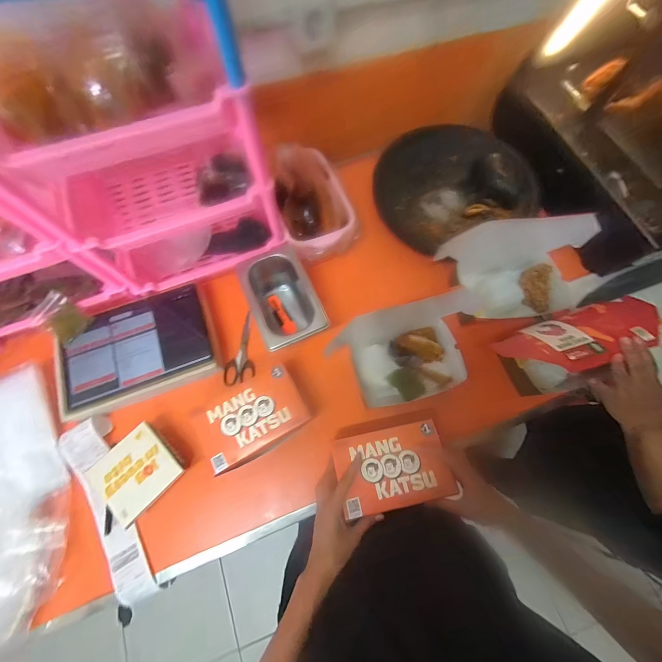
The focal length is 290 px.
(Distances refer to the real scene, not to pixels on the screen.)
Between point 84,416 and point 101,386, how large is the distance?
2.17 inches

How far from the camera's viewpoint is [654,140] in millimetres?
499

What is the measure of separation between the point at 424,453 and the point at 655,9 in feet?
2.393

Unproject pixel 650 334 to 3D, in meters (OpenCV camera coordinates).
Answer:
(0.491, 0.006, 0.442)

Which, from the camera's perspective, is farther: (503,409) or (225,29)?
(503,409)

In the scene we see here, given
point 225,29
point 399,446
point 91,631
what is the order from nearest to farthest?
point 225,29 < point 399,446 < point 91,631

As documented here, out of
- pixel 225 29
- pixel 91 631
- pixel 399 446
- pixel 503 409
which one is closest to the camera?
pixel 225 29

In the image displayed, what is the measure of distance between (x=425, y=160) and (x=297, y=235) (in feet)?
1.220

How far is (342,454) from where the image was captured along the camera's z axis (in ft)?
1.484

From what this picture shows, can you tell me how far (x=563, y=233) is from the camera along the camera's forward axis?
0.515 meters

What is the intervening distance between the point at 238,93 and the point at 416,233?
1.387 ft

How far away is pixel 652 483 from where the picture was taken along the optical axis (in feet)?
1.457

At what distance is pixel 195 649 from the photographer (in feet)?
3.934

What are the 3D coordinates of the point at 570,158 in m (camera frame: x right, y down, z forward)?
(0.476, -0.341, 0.571)

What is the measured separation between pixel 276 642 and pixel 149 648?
4.467ft

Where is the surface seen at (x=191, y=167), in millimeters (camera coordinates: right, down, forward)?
(-255, -300, 528)

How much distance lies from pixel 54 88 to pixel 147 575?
26.32 inches

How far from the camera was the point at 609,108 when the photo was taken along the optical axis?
0.513 metres

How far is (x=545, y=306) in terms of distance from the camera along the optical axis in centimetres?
57.5

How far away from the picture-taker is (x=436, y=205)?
645 mm

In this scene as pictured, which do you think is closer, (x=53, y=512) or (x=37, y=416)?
(x=53, y=512)

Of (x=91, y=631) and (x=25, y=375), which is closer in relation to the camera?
(x=25, y=375)

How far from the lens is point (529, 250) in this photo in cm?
54.5
